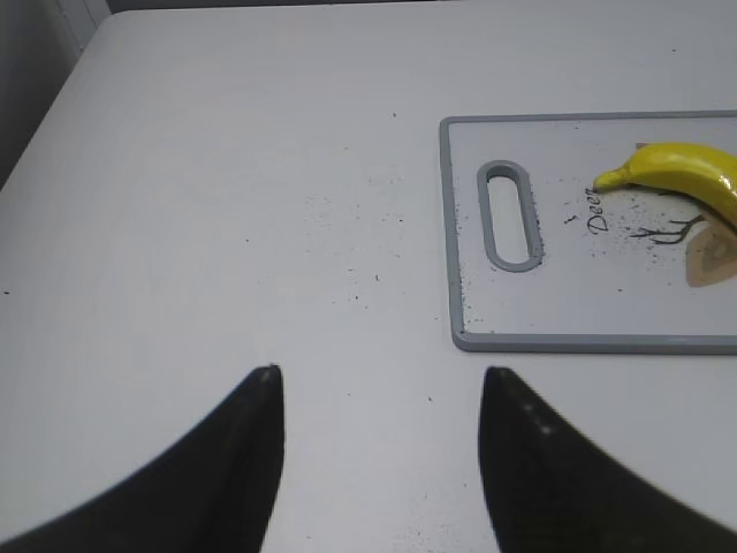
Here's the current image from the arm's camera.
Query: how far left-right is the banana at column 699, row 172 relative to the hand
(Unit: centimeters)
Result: I'd say 23.0 centimeters to the right.
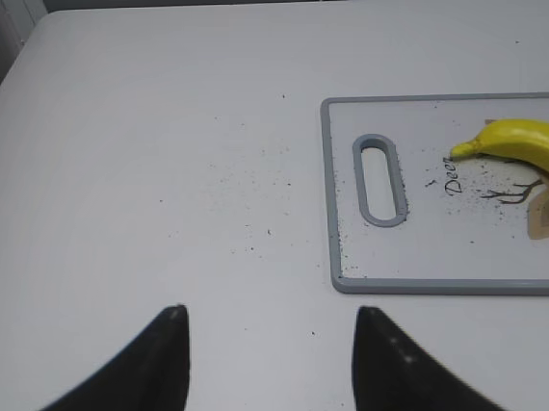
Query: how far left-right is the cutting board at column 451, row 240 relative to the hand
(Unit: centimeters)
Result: I'd say 14.9 centimeters to the right.
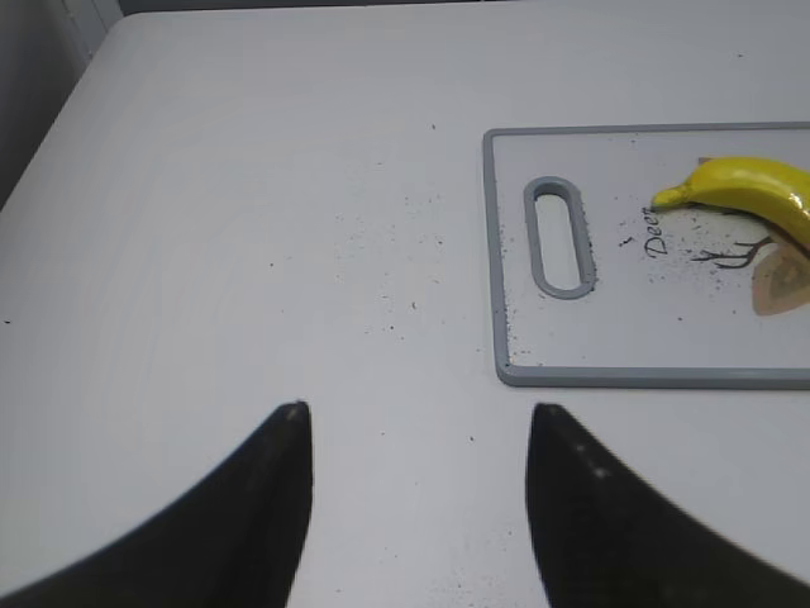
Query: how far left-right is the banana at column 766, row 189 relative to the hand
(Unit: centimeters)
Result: I'd say 22.9 centimeters to the right.
